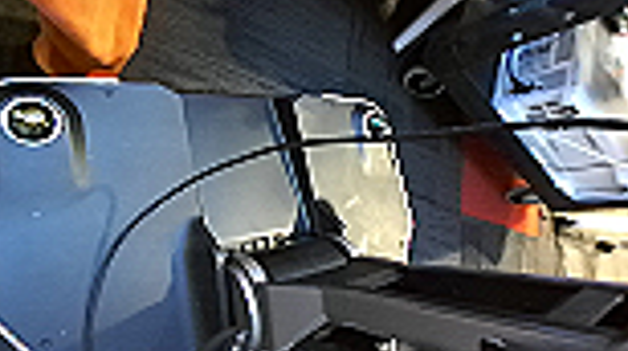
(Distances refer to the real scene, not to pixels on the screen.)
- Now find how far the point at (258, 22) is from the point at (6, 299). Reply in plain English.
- 29.3 inches
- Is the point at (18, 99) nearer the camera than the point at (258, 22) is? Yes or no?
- Yes
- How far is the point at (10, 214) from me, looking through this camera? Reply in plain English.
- It's 13.9 inches away.
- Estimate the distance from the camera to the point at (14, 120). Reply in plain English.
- Its depth is about 14.6 inches.
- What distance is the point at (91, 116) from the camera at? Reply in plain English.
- Looks like 16.8 inches.
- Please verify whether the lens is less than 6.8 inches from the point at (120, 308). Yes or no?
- No
